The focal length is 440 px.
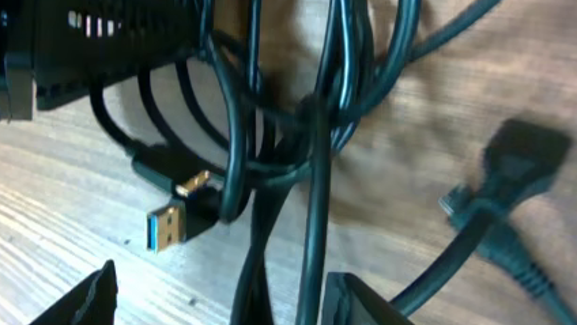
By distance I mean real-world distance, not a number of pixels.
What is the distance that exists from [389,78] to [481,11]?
0.05 m

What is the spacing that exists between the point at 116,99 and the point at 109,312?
0.18m

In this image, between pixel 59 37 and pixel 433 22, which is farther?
pixel 433 22

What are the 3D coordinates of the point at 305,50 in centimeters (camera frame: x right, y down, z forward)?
(0.7, -4.9, 19.5)

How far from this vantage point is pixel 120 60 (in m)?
0.17

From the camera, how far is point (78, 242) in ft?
0.89

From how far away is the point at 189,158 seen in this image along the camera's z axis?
154 millimetres

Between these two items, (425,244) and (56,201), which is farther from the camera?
(56,201)

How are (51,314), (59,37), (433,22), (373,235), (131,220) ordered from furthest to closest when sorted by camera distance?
(131,220), (373,235), (433,22), (59,37), (51,314)

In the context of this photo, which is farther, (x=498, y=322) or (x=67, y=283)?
(x=67, y=283)

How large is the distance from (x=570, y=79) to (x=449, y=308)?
9.4cm

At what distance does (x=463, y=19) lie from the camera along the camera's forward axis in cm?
16.7

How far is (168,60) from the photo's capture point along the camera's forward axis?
194mm

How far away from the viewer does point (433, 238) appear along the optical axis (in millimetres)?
184

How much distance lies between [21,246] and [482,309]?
0.946 feet

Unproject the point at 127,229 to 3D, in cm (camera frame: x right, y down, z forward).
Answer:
(-9.5, 3.9, 25.2)

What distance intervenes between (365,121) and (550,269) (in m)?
0.08

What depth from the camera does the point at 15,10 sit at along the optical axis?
0.455ft

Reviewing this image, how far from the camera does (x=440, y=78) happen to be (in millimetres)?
175

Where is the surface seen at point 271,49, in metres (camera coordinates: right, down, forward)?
(-0.008, -0.052, 0.201)

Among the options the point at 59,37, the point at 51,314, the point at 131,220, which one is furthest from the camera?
the point at 131,220

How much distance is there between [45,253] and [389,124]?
0.24 meters

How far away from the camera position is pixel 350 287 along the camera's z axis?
0.09 metres
